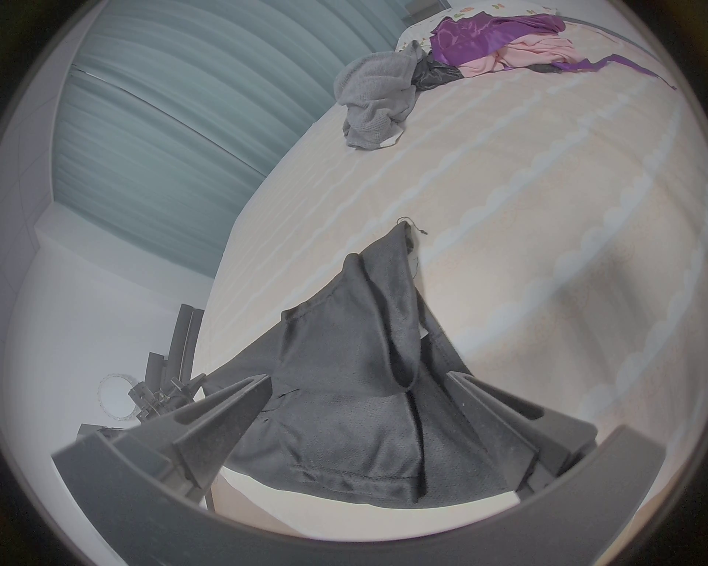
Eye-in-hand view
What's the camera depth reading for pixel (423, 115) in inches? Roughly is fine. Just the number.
9
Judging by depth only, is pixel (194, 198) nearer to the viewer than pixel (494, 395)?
No
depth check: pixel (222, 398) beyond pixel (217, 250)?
No
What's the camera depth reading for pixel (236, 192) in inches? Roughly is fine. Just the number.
54
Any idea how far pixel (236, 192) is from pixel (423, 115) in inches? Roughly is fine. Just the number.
66
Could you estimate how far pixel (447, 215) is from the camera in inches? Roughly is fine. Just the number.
6
